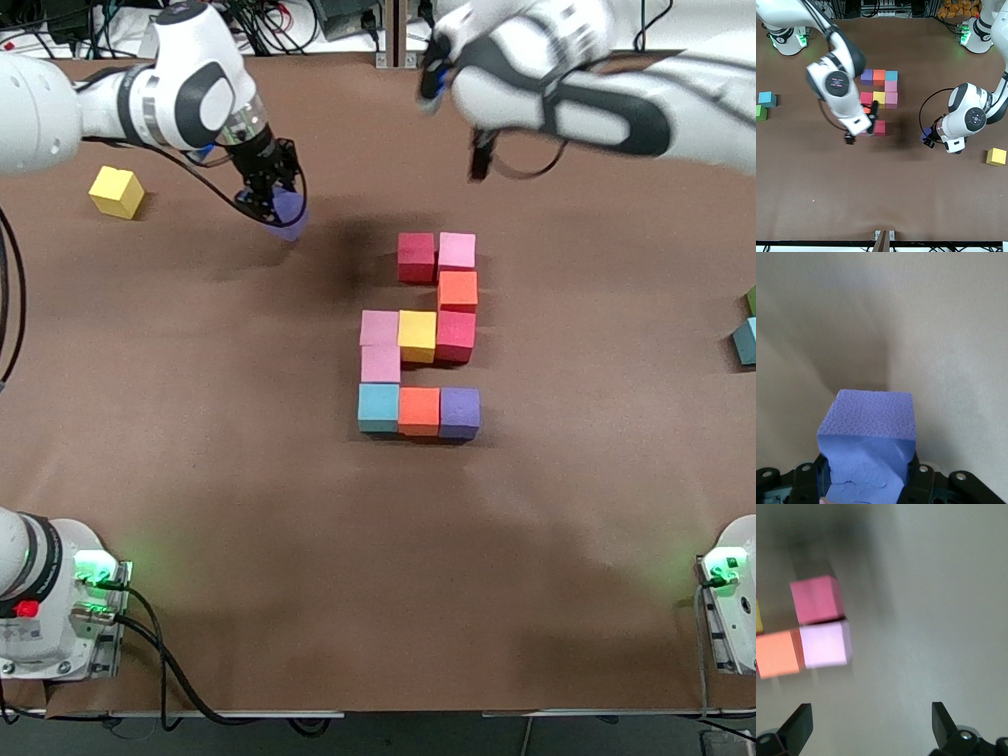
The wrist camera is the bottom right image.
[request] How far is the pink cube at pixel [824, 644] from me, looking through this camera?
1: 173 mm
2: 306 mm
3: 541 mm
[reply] 2: 306 mm
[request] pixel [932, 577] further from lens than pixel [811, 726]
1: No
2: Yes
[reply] 2: Yes
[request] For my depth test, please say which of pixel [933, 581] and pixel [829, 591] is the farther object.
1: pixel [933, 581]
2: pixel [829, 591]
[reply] 1: pixel [933, 581]
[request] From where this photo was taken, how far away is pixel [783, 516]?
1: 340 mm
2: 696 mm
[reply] 1: 340 mm
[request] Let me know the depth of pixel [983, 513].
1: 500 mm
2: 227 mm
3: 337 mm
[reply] 3: 337 mm
